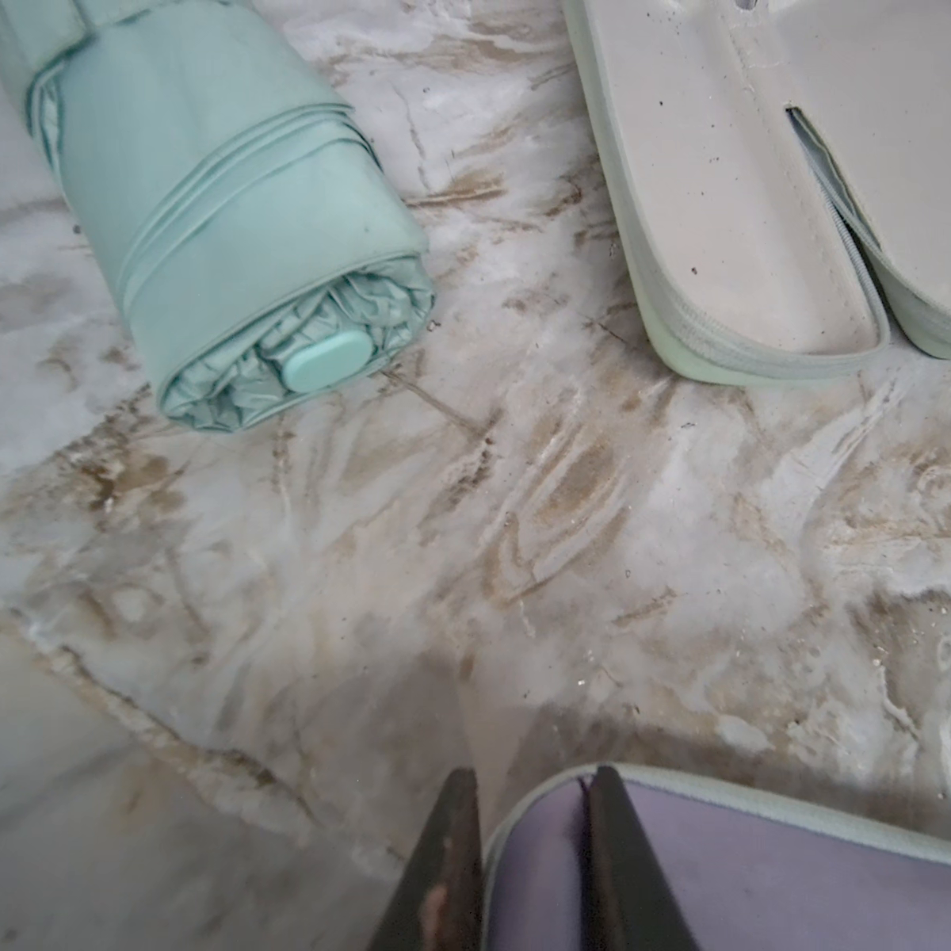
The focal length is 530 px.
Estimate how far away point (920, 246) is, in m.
0.179
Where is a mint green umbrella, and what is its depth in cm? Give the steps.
Pixel: (257, 239)
Endpoints: (83, 230), (345, 103)
Span in pixels = √((345 - 83)² + (230 - 103)²) = 291 px
True span ≈ 6.5 cm
Distance from the camera = focal length × true span / span in pixels = 530 × 6.5 / 291 = 11.8 cm
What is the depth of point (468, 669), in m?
0.126
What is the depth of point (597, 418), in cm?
15.1
